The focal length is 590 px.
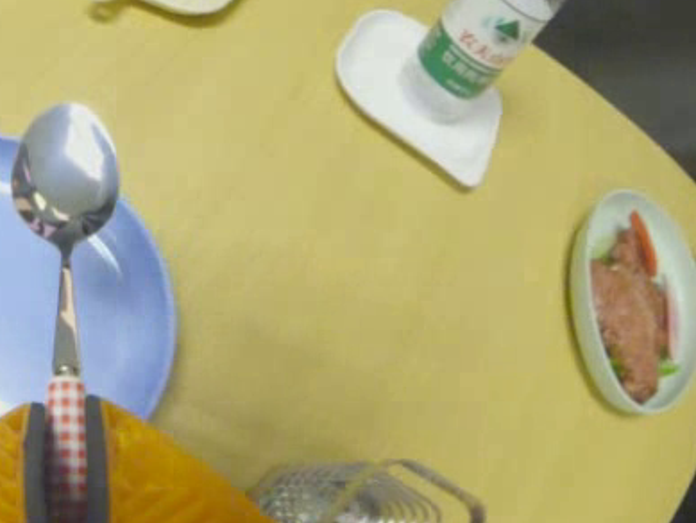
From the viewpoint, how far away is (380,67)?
1.426ft

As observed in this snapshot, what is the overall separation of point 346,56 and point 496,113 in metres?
0.138

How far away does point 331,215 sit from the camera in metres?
0.361

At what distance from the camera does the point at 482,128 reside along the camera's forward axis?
44.8 centimetres

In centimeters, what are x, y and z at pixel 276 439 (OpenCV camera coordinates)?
(-3.0, 10.6, 29.8)

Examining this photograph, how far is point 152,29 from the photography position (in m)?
0.361

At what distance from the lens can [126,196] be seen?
306 millimetres

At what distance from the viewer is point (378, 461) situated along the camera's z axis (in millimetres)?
318

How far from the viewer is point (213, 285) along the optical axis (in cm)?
31.1

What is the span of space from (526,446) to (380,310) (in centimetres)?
15.7

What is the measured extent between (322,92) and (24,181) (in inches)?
10.44

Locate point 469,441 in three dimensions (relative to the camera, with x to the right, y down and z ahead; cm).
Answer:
(8.7, 12.5, 34.9)

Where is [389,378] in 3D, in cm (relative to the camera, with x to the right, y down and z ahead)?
(2.8, 7.6, 33.9)

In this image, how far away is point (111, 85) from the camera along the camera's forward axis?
12.95 inches

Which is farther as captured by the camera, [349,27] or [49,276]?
[349,27]

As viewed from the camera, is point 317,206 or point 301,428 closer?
point 301,428

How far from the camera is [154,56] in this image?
351 millimetres

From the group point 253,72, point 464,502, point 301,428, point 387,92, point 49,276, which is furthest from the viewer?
point 387,92

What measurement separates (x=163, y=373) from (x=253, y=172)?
154 millimetres

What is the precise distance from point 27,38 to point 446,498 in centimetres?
43.0

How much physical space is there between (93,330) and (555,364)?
313 mm

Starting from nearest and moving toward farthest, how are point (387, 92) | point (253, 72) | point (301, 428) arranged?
1. point (301, 428)
2. point (253, 72)
3. point (387, 92)
